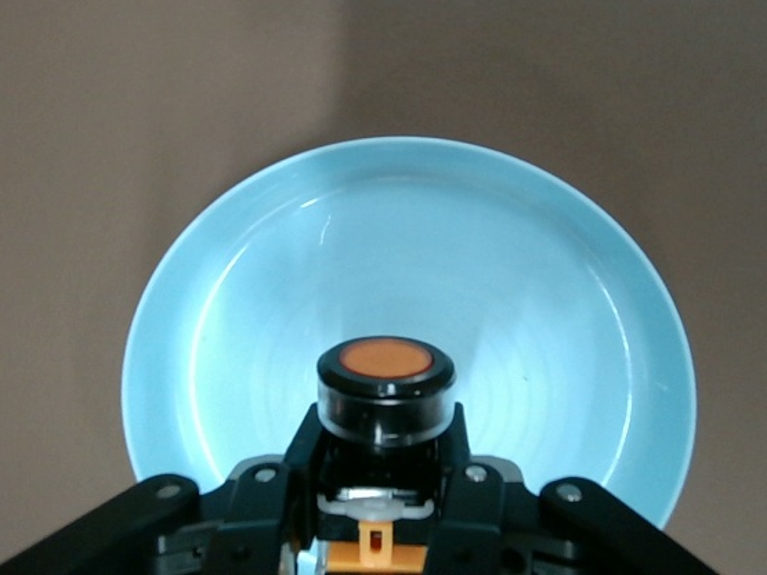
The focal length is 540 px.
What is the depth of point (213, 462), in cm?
19.1
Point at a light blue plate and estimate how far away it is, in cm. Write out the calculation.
Pixel: (455, 246)
Endpoints: (141, 300), (685, 343)
Size in pixels = √((685 − 141)² + (343 − 300)²) = 546 px
Physical size ≈ 17.2 cm
Depth = focal length × physical size ÷ size in pixels = 540 × 17.2 ÷ 546 = 17.0 cm
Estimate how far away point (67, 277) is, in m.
0.188
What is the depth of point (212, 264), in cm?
17.3
